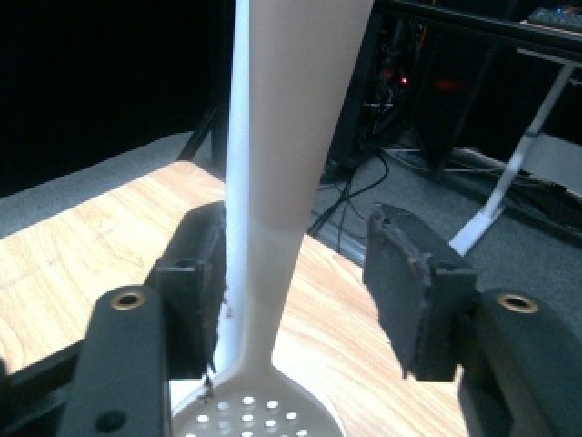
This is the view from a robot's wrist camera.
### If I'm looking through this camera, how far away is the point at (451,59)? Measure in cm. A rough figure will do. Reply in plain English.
The depth at the point at (451,59) is 169 centimetres.

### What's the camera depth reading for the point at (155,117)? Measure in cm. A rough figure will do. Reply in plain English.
The point at (155,117) lies at roughly 157 centimetres from the camera.

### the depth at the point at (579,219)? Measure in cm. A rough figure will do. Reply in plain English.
The estimated depth of the point at (579,219) from the camera is 178 centimetres.

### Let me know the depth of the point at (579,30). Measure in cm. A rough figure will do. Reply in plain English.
Measured from the camera, the point at (579,30) is 105 centimetres away.

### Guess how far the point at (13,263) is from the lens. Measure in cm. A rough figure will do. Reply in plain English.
The depth of the point at (13,263) is 45 centimetres.

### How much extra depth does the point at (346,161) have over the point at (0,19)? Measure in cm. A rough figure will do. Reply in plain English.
The depth gap between the point at (0,19) and the farther point at (346,161) is 77 centimetres.

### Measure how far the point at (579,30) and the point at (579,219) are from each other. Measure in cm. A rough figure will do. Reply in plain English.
The straight-line distance between the point at (579,30) and the point at (579,219) is 100 centimetres.

